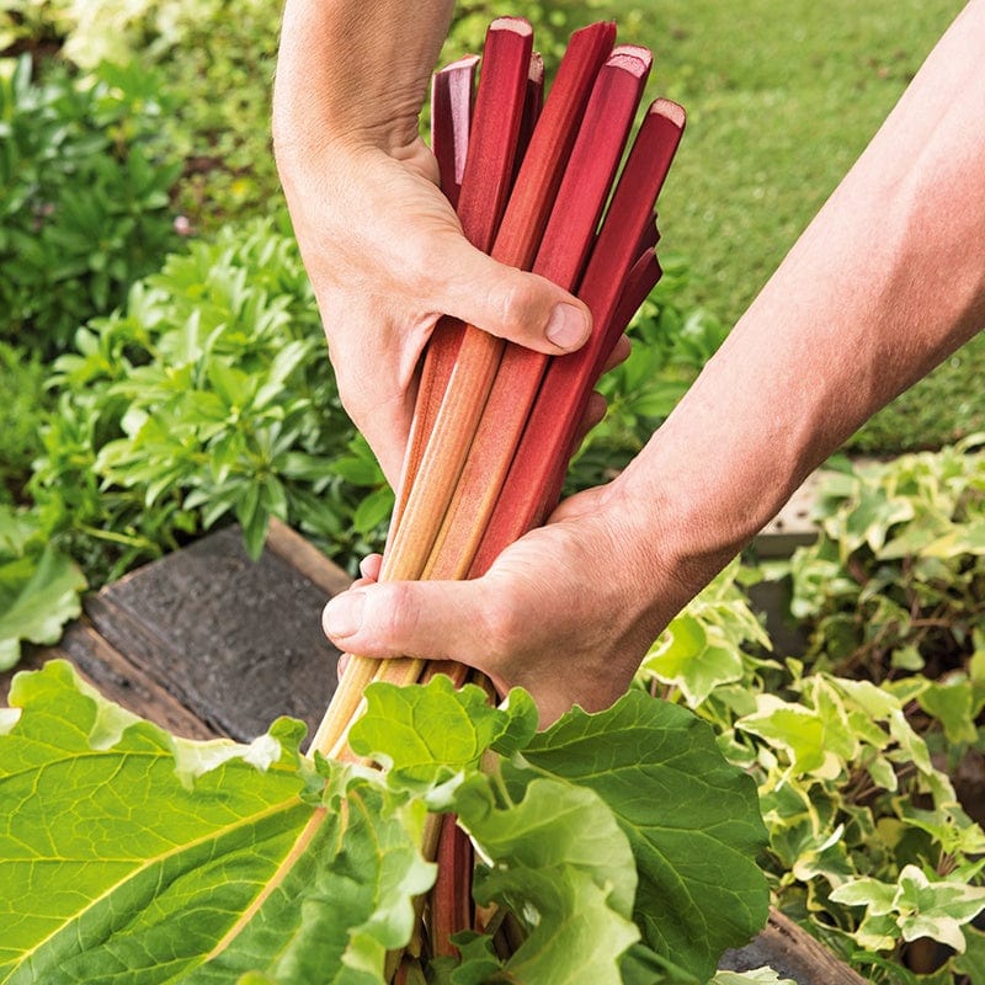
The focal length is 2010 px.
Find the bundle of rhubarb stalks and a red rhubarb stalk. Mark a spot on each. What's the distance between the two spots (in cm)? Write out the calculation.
Bundle of rhubarb stalks: at (489, 379), depth: about 80.9 cm
Red rhubarb stalk: at (474, 339), depth: about 80.9 cm
Gap across the image: about 1.7 cm
Depth gap = 80.9 - 80.9 = 0.0 cm
Straight-line distance = sqrt(gap across the image^2 + depth gap^2) = sqrt(1.7^2 + 0.0^2) = 1.7 cm
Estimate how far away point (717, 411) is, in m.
0.741
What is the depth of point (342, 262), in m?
0.850
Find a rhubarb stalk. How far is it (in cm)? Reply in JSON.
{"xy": [560, 271], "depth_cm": 81.2}
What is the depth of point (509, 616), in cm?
72.9
